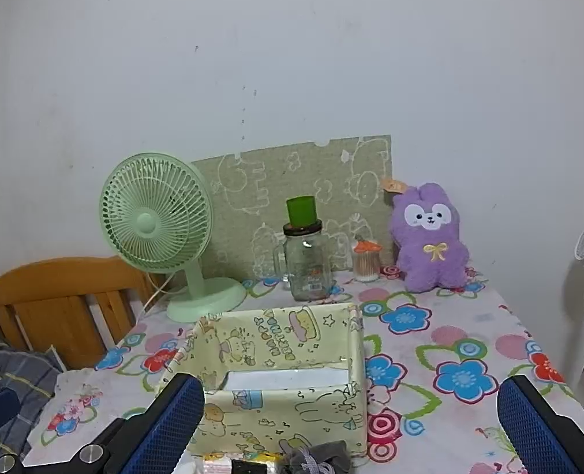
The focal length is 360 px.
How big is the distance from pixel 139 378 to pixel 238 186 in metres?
0.444

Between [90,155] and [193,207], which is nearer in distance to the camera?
[193,207]

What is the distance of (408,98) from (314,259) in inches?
14.99

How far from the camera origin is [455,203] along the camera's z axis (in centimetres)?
70.6

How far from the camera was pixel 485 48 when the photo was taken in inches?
23.63

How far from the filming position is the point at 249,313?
42.8 centimetres

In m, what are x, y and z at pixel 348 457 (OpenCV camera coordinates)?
(0.042, 0.184, 0.253)

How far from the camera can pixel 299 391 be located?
0.896 feet

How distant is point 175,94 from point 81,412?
64.7 cm

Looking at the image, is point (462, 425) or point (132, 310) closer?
point (462, 425)

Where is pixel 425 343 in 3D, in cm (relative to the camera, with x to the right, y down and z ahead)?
(18.5, 14.9, 45.7)

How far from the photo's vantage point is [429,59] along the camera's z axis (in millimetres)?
632

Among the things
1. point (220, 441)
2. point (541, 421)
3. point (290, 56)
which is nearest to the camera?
point (541, 421)

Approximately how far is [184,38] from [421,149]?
579 millimetres

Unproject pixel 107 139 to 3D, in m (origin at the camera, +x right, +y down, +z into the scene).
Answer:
(-0.464, -0.249, 0.775)

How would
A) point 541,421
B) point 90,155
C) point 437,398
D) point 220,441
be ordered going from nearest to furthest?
point 541,421 < point 220,441 < point 437,398 < point 90,155

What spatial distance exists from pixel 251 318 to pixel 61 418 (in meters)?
0.349

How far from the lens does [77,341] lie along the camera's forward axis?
36.72 inches

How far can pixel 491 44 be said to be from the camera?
1.950 ft

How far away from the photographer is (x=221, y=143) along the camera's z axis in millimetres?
747

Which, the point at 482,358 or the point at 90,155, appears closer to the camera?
the point at 482,358

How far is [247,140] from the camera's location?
737mm

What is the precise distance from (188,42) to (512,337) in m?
0.843
